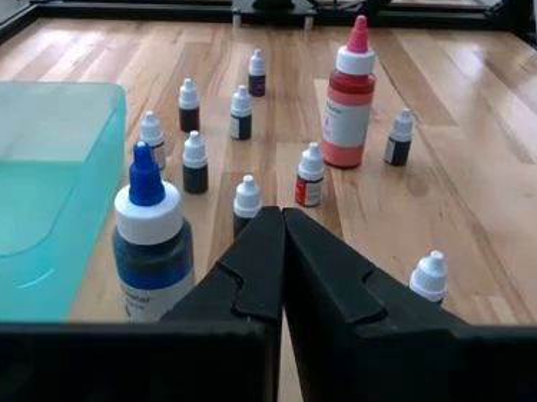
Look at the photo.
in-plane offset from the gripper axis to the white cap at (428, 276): Right: 83 millimetres; down: 84 millimetres.
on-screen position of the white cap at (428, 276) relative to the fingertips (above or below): Below.
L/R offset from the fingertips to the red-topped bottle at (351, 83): Right: 67 millimetres.
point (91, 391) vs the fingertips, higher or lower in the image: Lower.
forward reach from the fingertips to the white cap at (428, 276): 103 millimetres.
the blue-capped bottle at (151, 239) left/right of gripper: Left.
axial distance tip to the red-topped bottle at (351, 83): 244 millimetres.
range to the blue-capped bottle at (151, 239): 184 millimetres.
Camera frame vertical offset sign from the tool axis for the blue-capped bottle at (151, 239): Down.
